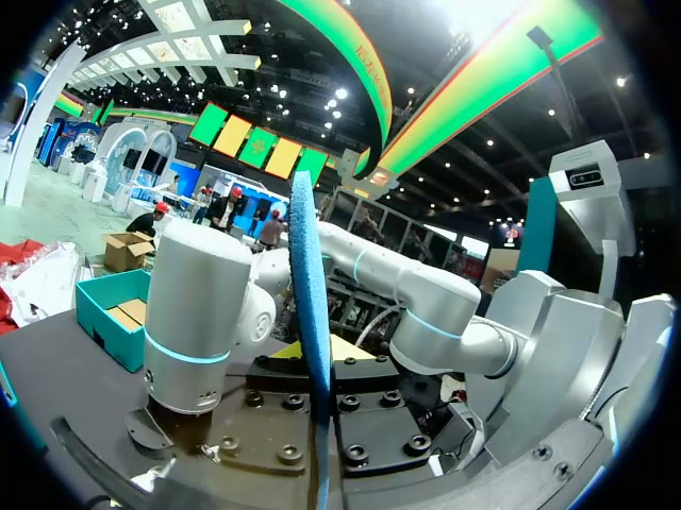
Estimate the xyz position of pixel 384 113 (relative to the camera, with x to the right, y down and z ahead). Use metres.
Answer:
(1.209, -3.295, 4.419)

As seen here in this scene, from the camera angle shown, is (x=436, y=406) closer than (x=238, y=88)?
Yes

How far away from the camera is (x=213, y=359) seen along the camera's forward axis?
180 millimetres

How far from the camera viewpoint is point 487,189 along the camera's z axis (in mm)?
5927

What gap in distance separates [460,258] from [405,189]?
17.746ft

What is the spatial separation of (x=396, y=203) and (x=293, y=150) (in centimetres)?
396.1

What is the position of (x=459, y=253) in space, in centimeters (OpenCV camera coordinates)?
(152.1, -0.9, 241.5)

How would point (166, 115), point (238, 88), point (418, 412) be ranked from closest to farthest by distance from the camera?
point (418, 412) → point (238, 88) → point (166, 115)

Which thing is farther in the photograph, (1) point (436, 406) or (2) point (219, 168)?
(2) point (219, 168)

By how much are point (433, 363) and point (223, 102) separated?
28.135ft

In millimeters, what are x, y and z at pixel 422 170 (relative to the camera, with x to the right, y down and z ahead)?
(2974, -2765, 6663)

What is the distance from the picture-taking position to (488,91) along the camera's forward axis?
2.395 m

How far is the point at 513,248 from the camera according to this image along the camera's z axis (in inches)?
216.40

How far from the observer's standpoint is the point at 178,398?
0.152m

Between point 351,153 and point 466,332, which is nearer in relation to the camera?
point 466,332

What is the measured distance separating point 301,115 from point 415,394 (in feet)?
24.358

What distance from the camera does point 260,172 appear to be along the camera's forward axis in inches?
272.76

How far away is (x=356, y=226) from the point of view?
2333 millimetres

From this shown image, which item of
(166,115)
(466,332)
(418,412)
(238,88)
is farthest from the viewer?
(166,115)

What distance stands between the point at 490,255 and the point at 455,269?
209.58 inches

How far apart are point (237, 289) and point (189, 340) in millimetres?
68

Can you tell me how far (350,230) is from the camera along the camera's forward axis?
233.1 cm

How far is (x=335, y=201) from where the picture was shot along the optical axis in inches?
90.47
